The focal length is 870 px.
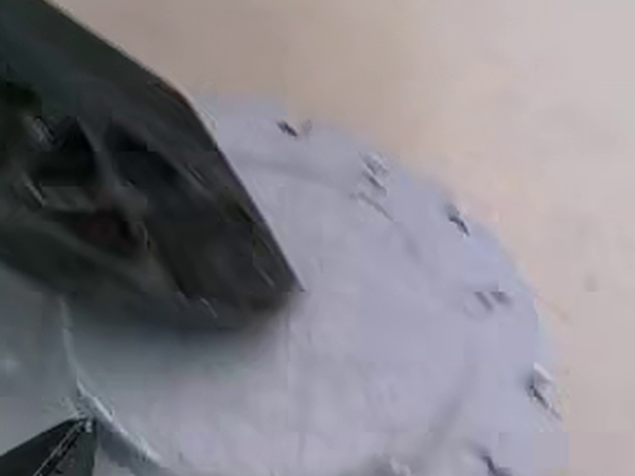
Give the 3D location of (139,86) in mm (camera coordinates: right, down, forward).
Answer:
(-19, -16, 94)

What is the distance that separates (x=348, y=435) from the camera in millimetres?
109

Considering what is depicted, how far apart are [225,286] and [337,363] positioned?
0.073 feet

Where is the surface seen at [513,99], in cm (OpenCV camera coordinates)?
(4.3, -3.0, 19.8)

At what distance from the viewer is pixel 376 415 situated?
11.2 centimetres

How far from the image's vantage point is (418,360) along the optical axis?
0.119 m

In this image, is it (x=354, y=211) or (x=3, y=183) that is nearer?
(x=3, y=183)

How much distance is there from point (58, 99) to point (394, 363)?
0.056 m

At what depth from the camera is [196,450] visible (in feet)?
0.340

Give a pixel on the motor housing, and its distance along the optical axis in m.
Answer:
[266,459], 0.105 m

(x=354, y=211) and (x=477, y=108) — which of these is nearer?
(x=354, y=211)

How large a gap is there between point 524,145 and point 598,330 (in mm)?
46

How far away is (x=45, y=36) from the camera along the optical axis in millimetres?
85

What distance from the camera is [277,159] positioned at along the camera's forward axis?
0.443 feet

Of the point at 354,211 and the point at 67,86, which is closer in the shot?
the point at 67,86

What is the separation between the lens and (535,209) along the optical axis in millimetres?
179

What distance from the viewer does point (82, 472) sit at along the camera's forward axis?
0.095 m

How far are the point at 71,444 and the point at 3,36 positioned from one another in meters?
0.042
